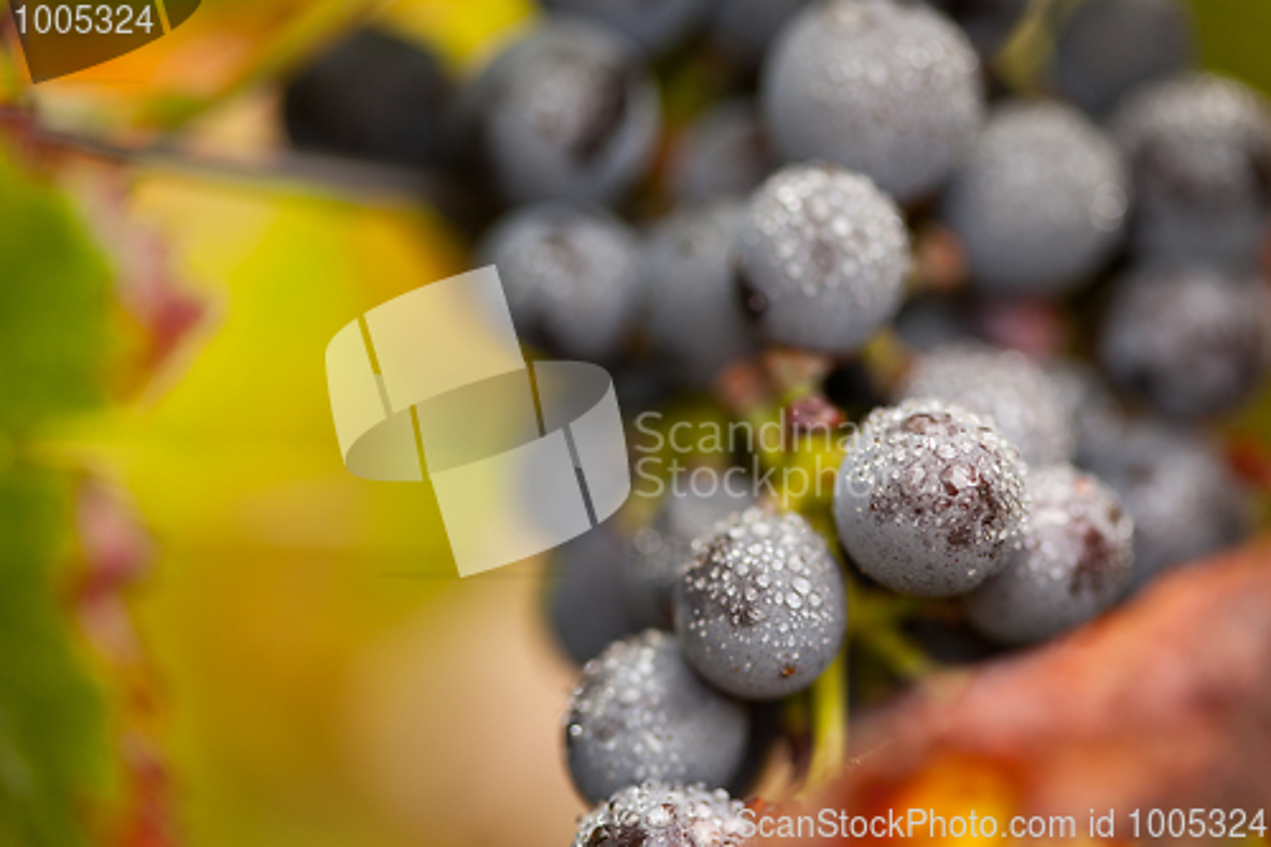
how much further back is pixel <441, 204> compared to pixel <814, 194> About 3.1 cm.
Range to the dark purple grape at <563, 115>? About 11.3 cm.
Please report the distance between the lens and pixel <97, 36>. About 11.3 cm.
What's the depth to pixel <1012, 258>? About 11.0 cm.
